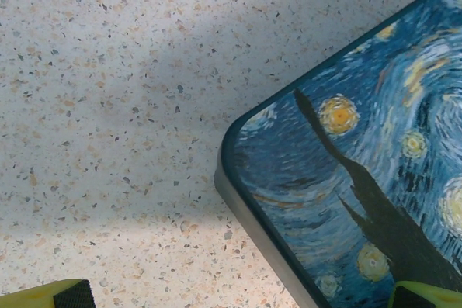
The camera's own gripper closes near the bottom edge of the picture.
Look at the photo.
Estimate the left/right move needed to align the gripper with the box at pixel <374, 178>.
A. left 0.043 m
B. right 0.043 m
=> B. right 0.043 m
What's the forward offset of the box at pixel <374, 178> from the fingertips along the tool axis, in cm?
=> 1.9 cm
